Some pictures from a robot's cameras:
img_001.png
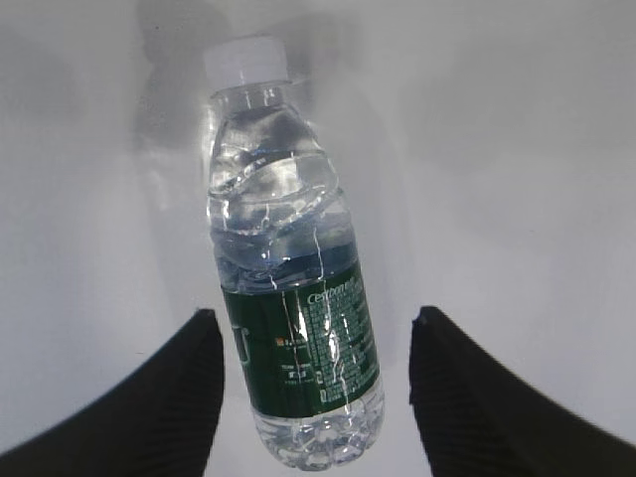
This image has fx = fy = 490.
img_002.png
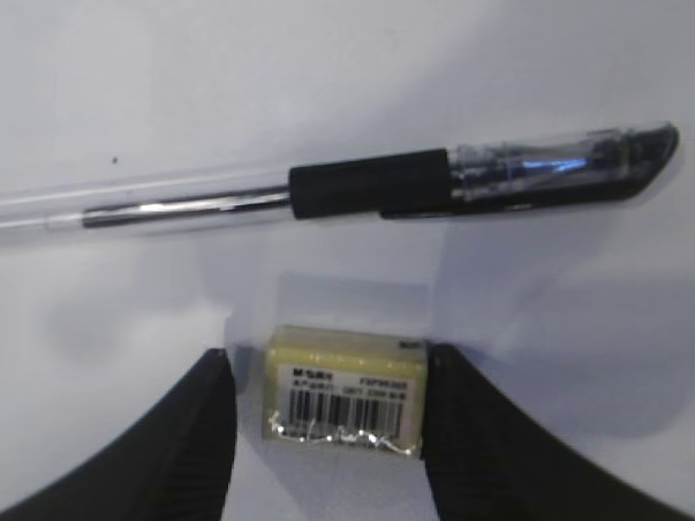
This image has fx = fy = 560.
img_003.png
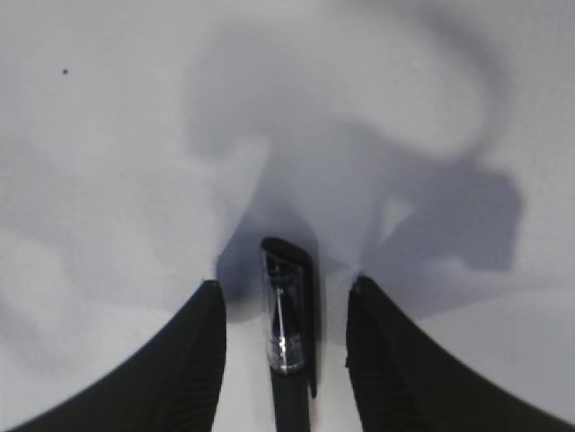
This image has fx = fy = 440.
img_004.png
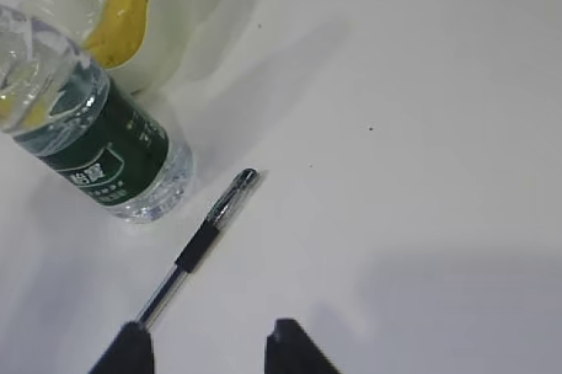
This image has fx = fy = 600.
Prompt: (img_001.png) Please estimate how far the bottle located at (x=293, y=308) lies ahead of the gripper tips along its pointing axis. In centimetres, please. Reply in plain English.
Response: The along-axis distance from the fingertips to the bottle located at (x=293, y=308) works out to 5.6 cm.

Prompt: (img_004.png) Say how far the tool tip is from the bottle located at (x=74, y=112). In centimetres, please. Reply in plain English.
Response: The gap from the gripper tips to the bottle located at (x=74, y=112) is around 21.0 cm.

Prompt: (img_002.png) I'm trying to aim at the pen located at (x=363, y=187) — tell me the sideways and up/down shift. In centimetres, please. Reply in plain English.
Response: Before approaching the pen located at (x=363, y=187), the arm must first move 0.7 cm right and 4.1 cm up.

